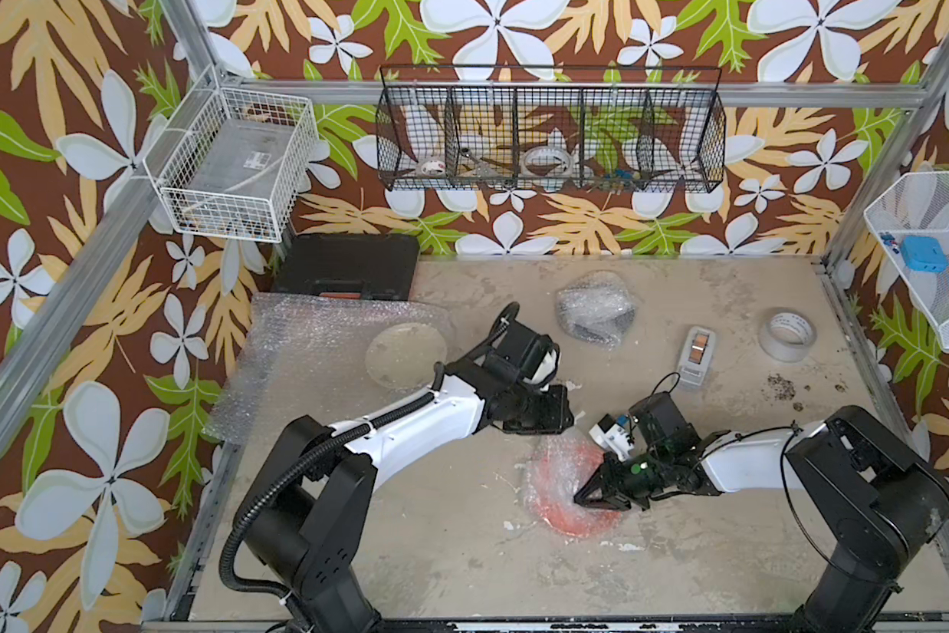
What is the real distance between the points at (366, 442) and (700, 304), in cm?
82.1
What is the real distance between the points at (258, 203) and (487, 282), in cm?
50.8
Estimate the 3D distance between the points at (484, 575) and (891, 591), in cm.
51.9
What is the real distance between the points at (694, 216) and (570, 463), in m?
0.60
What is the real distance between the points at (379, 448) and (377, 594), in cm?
43.4
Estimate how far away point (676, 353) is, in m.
1.06
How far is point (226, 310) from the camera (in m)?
1.01
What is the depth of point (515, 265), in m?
1.22
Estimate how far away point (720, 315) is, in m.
1.14
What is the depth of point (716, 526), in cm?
87.1
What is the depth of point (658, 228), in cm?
121.3
